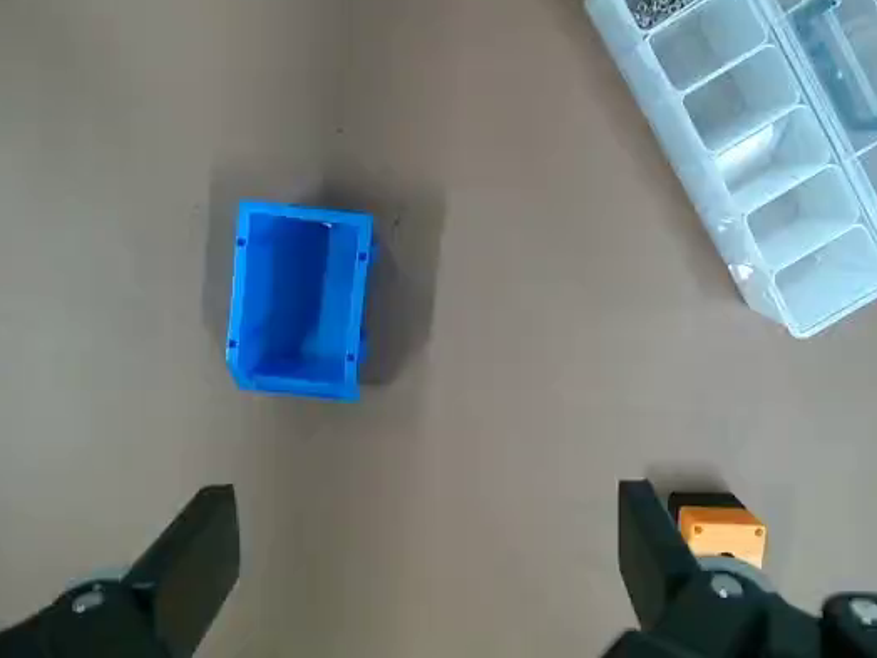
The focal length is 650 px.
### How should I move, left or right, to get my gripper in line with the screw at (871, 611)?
right

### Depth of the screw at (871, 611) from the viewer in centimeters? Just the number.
8.8

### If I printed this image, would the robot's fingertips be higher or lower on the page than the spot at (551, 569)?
higher

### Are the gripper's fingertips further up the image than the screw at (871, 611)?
yes

